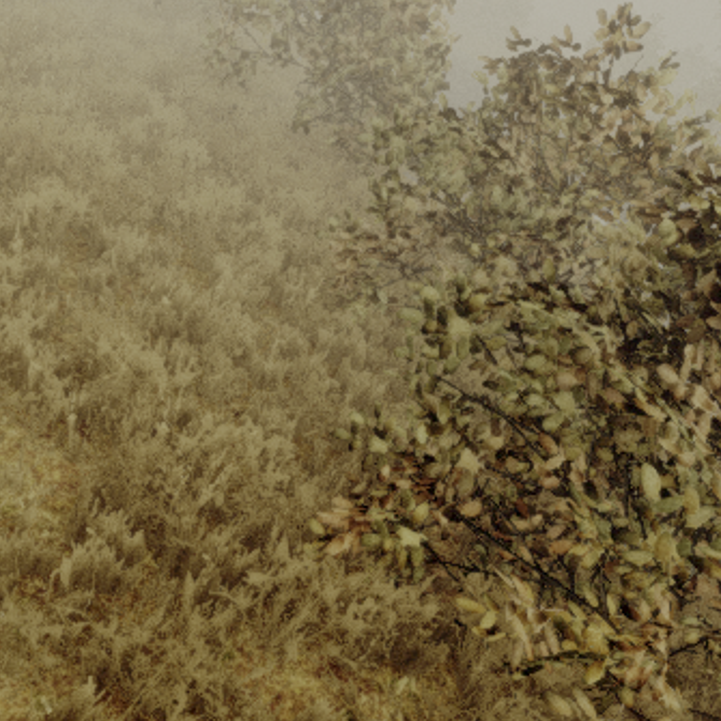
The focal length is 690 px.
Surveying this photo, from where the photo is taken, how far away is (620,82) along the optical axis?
4.93m

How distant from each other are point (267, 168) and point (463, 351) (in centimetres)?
482

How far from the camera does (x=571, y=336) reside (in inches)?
125

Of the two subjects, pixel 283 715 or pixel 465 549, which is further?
pixel 465 549

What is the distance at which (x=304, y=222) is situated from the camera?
6864mm

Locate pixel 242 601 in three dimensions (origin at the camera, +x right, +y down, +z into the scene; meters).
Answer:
(-0.57, 1.10, 3.28)

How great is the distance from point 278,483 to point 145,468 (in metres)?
0.93

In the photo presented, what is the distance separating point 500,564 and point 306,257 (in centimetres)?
335

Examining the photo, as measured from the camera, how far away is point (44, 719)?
2780 mm

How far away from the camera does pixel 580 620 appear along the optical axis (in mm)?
2870

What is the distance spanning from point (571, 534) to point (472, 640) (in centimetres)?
108

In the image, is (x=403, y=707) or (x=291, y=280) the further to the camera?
(x=291, y=280)

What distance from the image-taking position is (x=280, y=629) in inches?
137

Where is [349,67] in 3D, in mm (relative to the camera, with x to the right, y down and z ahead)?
(-132, -3150, 7148)

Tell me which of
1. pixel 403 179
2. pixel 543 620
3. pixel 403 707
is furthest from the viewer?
pixel 403 179

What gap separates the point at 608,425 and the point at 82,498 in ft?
7.86

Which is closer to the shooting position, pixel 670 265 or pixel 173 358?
pixel 670 265

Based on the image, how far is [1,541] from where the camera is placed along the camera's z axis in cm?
296

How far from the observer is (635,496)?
343cm

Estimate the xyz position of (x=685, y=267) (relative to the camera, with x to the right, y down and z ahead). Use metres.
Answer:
(1.31, -0.40, 3.01)

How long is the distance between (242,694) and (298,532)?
80 cm

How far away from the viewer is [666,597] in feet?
9.00

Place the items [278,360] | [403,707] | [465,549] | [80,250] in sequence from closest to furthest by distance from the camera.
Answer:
[403,707]
[465,549]
[278,360]
[80,250]
